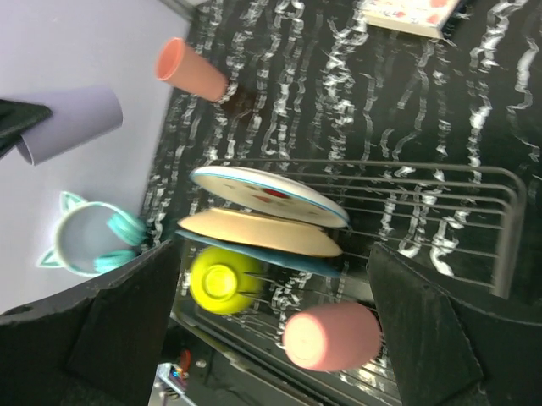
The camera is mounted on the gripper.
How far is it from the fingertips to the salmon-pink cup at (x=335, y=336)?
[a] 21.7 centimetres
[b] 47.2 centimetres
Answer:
[a]
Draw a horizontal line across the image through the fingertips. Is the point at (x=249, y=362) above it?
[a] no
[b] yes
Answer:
[a]
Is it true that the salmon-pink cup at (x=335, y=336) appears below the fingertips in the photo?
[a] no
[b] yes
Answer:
[b]
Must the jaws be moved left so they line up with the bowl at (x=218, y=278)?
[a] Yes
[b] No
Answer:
[a]
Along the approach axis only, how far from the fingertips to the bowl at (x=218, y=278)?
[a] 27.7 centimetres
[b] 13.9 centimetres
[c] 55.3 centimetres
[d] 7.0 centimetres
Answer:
[b]
